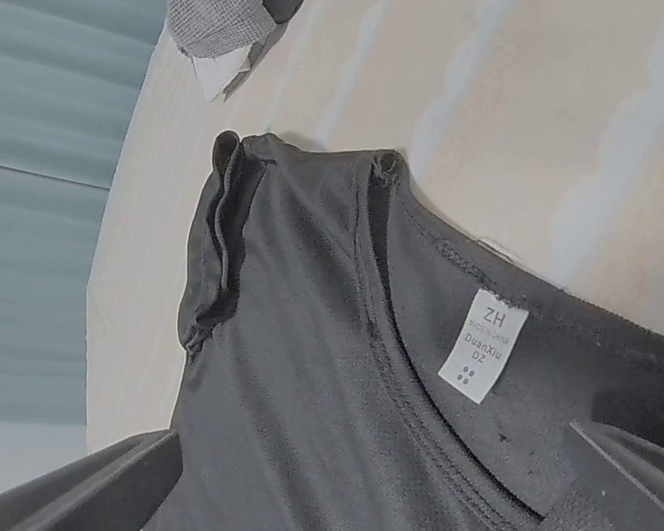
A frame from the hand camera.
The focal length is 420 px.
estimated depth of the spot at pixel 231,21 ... 11.1 in.
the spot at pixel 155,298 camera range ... 20.6 in.
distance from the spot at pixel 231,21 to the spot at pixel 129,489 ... 12.2 in.
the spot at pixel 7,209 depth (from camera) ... 55.9 in.
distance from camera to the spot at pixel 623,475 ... 2.5 in.
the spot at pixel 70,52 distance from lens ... 45.9 in.
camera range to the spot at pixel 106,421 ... 32.4 in.
